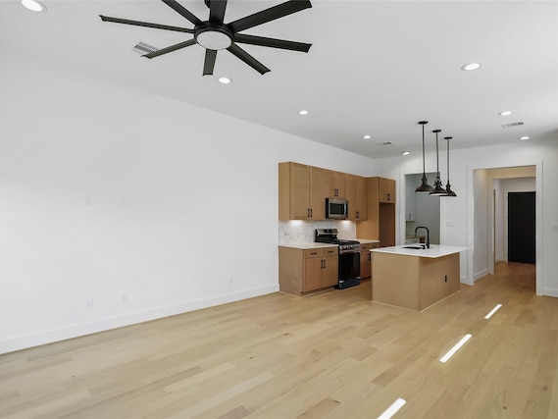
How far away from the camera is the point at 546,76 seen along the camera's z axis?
3.47 metres

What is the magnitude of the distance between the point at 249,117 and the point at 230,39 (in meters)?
2.86

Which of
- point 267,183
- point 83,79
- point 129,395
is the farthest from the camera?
point 267,183

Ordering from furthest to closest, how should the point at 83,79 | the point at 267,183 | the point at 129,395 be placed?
the point at 267,183 → the point at 83,79 → the point at 129,395

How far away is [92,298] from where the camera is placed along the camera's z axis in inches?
144

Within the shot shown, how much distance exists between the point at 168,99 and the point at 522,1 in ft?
12.2

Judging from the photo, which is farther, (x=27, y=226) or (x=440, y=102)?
(x=440, y=102)

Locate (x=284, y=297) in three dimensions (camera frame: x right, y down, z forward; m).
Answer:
(0.09, 1.45, 5.44)

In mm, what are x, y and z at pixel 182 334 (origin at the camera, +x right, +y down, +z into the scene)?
(-1088, 1409, 3724)

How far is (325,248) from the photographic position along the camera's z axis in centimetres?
586

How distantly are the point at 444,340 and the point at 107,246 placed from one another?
394cm

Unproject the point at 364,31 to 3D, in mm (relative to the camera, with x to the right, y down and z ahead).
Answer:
(687, -1431, 2684)

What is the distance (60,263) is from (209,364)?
1909 mm

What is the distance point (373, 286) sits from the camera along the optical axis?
5.25m

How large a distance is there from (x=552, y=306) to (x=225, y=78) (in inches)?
232

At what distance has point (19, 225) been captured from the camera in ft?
10.4

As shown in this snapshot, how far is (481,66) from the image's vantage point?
10.7ft

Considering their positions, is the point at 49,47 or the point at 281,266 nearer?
the point at 49,47

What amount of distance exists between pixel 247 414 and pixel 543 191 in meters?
6.49

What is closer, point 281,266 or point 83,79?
point 83,79

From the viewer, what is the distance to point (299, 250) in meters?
5.51

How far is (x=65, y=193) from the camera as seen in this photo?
347 centimetres

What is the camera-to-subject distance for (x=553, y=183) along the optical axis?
5978 mm
